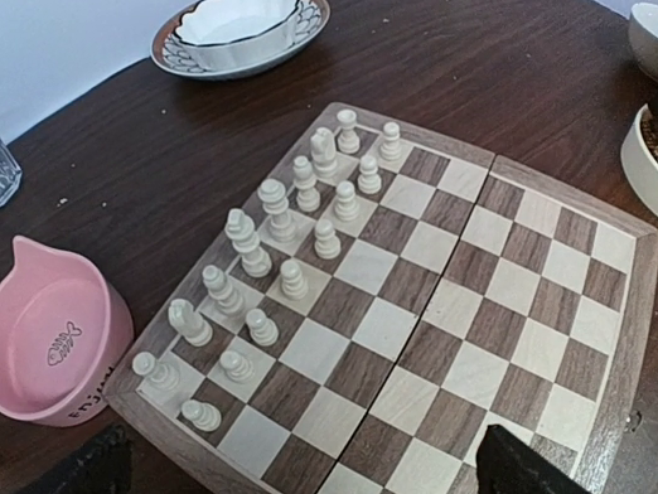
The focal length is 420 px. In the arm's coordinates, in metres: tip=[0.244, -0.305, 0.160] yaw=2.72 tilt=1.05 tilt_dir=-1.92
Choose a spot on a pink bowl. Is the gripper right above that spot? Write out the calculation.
Pink bowl: pixel (51, 335)
Spot straight below the gripper: (335, 478)
Offset right in the picture ≈ -0.211 m
Offset up in the picture ≈ 0.086 m
Picture right, in the arm's axes = (cos(yaw), sin(yaw)) = (cos(2.72), sin(2.72)) = (-0.912, 0.409)
Picture up, in the arm's axes = (-sin(yaw), cos(yaw)) = (-0.409, -0.912)
Move = offset right × picture right + offset up × picture up = -0.211 × (-0.912, 0.409) + 0.086 × (-0.409, -0.912) = (0.157, -0.165) m
Target = tip + move = (0.244, -0.305) + (0.157, -0.165) = (0.401, -0.470) m
Length of the move = √(0.157² + (-0.165)²) = 0.228 m
Lined up (within 0.02 m)? 0.228 ≥ 0.02, so no
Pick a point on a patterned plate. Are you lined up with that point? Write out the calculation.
Patterned plate: pixel (168, 52)
Spot straight below the gripper: (335, 478)
Offset right in the picture ≈ -0.168 m
Offset up in the picture ≈ 0.401 m
Picture right, in the arm's axes = (cos(yaw), sin(yaw)) = (cos(2.72), sin(2.72)) = (-0.912, 0.409)
Picture up, in the arm's axes = (-sin(yaw), cos(yaw)) = (-0.409, -0.912)
Move = offset right × picture right + offset up × picture up = -0.168 × (-0.912, 0.409) + 0.401 × (-0.409, -0.912) = (-0.011, -0.434) m
Target = tip + move = (0.244, -0.305) + (-0.011, -0.434) = (0.233, -0.739) m
Length of the move = √((-0.011)² + (-0.434)²) = 0.434 m
Lined up (within 0.02 m)? 0.434 ≥ 0.02, so no
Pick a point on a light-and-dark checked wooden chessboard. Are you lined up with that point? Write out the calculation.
Light-and-dark checked wooden chessboard: pixel (484, 298)
Spot straight below the gripper: (335, 478)
Offset right in the picture ≈ 0.092 m
Offset up in the picture ≈ 0.096 m
Picture right, in the arm's axes = (cos(yaw), sin(yaw)) = (cos(2.72), sin(2.72)) = (-0.912, 0.409)
Picture up, in the arm's axes = (-sin(yaw), cos(yaw)) = (-0.409, -0.912)
Move = offset right × picture right + offset up × picture up = 0.092 × (-0.912, 0.409) + 0.096 × (-0.409, -0.912) = (-0.123, -0.050) m
Target = tip + move = (0.244, -0.305) + (-0.123, -0.050) = (0.121, -0.355) m
Length of the move = √((-0.123)² + (-0.050)²) = 0.133 m
Lined up (within 0.02 m)? 0.133 ≥ 0.02, so no
